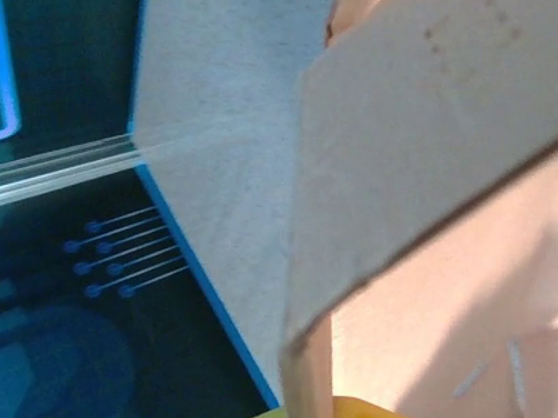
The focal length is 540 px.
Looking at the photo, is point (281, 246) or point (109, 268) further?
point (109, 268)

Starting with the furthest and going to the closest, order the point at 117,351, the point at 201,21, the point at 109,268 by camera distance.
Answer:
the point at 109,268
the point at 117,351
the point at 201,21

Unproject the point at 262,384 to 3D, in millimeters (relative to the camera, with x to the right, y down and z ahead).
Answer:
(-22, 235, 718)

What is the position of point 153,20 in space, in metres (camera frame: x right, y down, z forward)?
(-0.138, -0.209, 0.616)

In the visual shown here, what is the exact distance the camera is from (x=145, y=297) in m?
0.76

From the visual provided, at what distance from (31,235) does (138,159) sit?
190 millimetres

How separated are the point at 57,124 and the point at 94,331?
0.936ft

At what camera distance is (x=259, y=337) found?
651 millimetres

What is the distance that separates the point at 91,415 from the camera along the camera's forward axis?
663mm

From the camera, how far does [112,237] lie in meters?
0.80

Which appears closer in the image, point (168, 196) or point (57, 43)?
point (57, 43)

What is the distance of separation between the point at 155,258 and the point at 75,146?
0.20 meters

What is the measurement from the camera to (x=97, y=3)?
24.77 inches

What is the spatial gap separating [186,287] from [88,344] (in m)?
0.15

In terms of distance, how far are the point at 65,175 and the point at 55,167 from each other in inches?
0.68

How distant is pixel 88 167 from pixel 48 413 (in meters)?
0.35

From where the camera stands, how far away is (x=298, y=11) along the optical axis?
15.58 inches

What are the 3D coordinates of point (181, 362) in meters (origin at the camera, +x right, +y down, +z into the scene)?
(-0.131, 0.206, 0.729)

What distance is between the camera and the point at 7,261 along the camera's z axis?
0.74 metres

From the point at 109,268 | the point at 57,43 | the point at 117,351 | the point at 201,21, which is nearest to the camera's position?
the point at 201,21

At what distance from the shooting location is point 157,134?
0.72m

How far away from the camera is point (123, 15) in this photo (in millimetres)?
660
